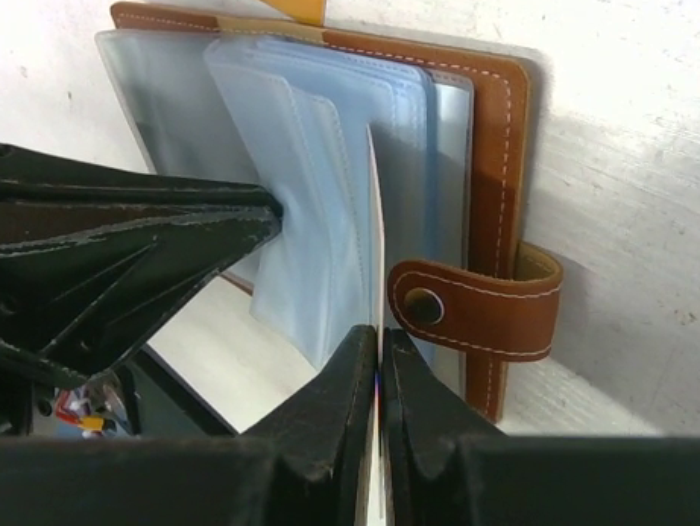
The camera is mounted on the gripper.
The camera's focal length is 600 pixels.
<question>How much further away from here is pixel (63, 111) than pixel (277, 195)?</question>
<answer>The additional distance from the camera to pixel (63, 111), beyond pixel (277, 195), is 11.5 centimetres.</answer>
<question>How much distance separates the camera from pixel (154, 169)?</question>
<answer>The camera sees pixel (154, 169) at a depth of 23.1 centimetres.</answer>
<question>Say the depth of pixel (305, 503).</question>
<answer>Measured from the camera, pixel (305, 503) is 4.4 centimetres away.</answer>
